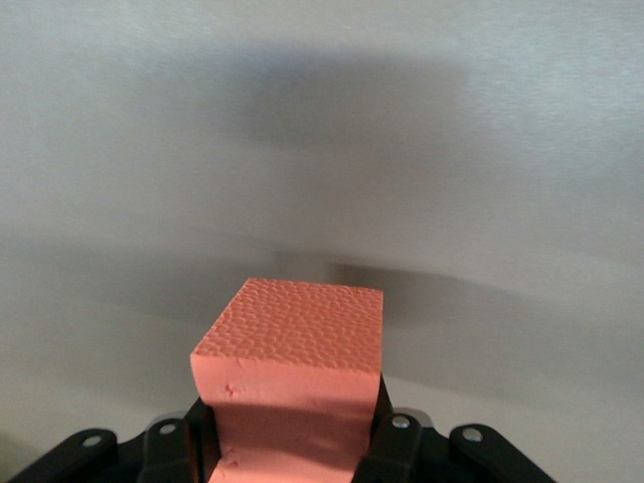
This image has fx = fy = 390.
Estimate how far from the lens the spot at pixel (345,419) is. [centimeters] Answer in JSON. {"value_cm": 11.7}
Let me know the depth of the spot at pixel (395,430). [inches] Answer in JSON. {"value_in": 4.3}
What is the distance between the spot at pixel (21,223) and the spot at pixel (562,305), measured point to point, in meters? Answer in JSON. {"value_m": 0.317}
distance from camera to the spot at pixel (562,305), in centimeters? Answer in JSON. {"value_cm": 18.3}
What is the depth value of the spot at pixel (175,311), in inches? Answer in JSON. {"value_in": 9.6}
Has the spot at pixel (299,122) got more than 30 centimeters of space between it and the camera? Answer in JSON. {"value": false}
